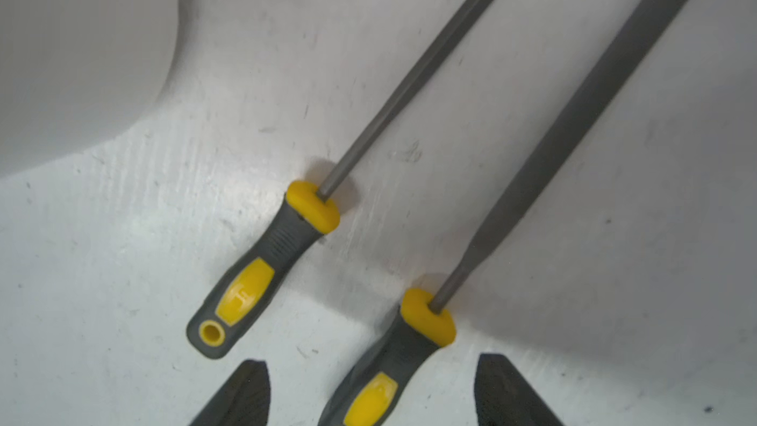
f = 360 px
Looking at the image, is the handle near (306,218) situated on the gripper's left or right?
left
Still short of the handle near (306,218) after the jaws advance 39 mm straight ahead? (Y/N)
N
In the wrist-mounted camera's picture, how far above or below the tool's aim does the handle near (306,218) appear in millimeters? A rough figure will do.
32 up
